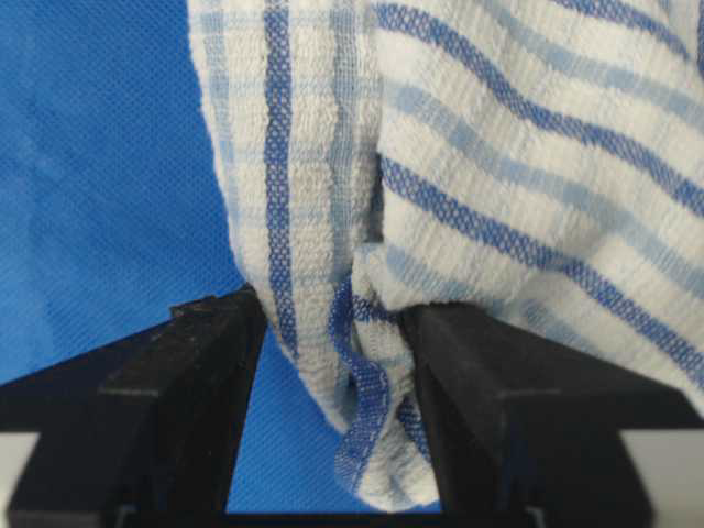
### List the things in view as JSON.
["striped cloth", "blue surface", "black gripper fingers"]

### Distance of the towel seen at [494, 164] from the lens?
~147 mm

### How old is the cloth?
Can't tell from a photo.

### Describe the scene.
A white cloth with light and dark blue stripes lies bunched and folded over a blue textured surface. Two dark gripper fingers reach in from the bottom of the view, on either side of a fold of the cloth.

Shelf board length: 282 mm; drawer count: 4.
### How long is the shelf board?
The shelf board is 282 mm long.

